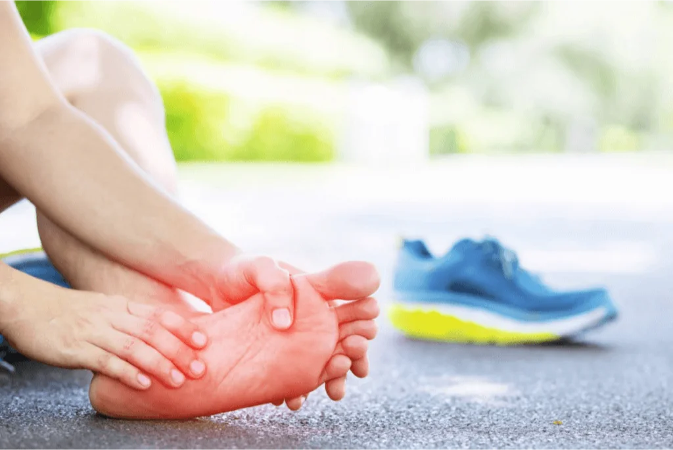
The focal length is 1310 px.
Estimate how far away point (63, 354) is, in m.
1.07
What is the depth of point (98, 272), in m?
1.14
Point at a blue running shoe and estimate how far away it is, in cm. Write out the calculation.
Position in the image: (486, 299)
Endpoints: (395, 283), (615, 317)
Size in pixels = sqrt((615 - 395)**2 + (317 - 283)**2) = 223 px
Actual size ~ 26.0 cm
Distance = focal length * actual size / size in pixels = 1310 * 26.0 / 223 = 152.7 cm
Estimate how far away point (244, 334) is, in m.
1.06
